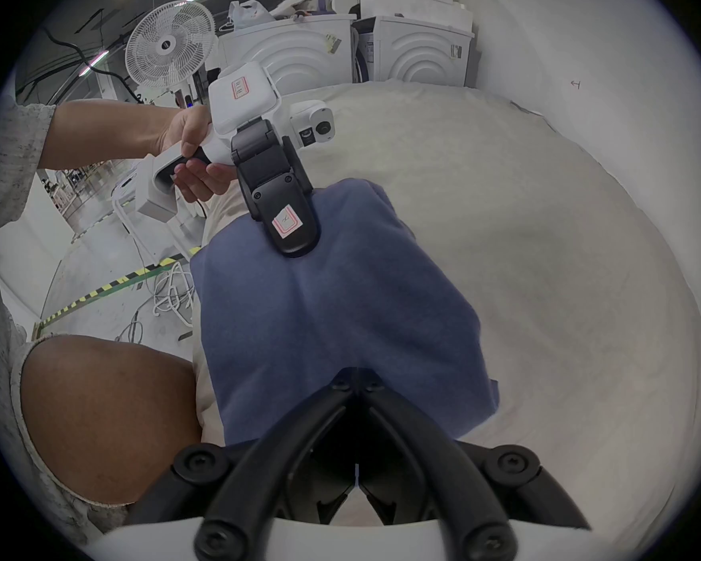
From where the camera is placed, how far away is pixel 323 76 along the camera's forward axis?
0.700 metres

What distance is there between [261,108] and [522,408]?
311 millimetres

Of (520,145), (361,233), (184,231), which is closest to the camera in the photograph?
(361,233)

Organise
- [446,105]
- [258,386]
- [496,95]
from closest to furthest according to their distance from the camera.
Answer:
[258,386]
[446,105]
[496,95]

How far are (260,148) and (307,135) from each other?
0.216 ft

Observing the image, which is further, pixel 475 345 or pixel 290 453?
pixel 475 345

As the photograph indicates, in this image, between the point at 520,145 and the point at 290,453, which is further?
the point at 520,145

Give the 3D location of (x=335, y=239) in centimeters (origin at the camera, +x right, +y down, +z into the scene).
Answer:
(-1.0, -2.6, 14.4)

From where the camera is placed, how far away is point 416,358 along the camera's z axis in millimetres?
109

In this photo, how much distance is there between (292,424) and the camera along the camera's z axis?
0.202 feet

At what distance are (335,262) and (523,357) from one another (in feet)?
0.525

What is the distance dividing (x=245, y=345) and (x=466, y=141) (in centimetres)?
44.6

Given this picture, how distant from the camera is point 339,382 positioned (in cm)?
9.0

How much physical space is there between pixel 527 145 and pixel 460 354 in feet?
1.735

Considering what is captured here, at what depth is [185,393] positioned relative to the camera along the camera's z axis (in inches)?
6.22

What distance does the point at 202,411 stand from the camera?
14.0 centimetres

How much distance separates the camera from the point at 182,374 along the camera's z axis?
173mm

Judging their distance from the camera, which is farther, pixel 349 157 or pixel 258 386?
pixel 349 157

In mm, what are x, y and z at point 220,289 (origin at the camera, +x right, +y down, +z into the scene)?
(-89, 7, 140)

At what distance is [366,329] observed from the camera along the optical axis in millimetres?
120

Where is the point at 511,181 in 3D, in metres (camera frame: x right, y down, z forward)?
(0.235, -0.143, 0.253)

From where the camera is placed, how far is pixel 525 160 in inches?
11.56

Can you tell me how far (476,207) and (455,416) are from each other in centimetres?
22.2
